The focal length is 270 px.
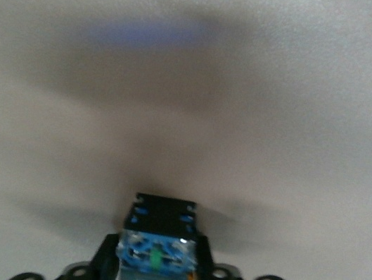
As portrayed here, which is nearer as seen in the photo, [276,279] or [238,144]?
[276,279]

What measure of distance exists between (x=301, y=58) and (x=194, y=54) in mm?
44

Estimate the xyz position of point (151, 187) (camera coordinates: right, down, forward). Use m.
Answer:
(-0.018, 0.025, 0.140)

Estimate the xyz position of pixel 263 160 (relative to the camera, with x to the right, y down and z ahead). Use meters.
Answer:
(0.038, 0.010, 0.133)

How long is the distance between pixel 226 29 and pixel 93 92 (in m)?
0.062

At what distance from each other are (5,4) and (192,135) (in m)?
0.094

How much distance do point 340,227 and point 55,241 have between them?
0.163 m

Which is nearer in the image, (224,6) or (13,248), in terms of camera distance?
(224,6)

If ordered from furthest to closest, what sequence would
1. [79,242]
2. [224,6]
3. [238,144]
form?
1. [79,242]
2. [238,144]
3. [224,6]

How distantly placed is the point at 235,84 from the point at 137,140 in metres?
0.052

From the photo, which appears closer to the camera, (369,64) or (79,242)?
(369,64)

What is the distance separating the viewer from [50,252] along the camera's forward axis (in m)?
0.161

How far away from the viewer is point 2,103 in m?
0.124

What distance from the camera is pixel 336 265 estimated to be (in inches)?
6.24

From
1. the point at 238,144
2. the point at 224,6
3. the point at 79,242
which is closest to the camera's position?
the point at 224,6

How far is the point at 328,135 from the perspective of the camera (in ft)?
0.415

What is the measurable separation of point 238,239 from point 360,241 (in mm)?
67

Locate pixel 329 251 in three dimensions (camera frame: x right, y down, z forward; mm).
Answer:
(82, 64, 154)

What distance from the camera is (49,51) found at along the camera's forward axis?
0.376 ft

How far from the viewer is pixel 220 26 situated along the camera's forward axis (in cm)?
11.0

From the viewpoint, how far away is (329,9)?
0.107 m

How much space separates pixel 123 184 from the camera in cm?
14.0

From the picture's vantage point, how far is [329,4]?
10.6 centimetres
